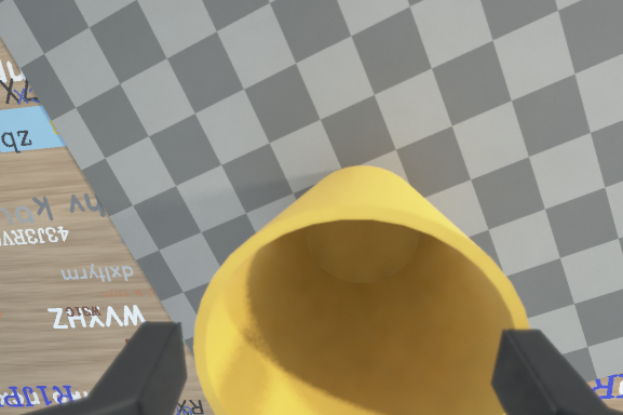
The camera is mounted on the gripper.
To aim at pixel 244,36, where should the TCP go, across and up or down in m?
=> Left: 0.035 metres, up: 0.063 metres
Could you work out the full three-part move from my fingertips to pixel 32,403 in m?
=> Left: 0.168 metres, down: 0.129 metres, forward: 0.120 metres
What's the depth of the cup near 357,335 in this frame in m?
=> Around 0.179 metres
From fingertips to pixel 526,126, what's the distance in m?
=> Around 0.134 metres
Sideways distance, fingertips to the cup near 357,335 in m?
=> Right: 0.011 metres
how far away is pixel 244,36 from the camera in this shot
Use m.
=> Around 0.185 metres
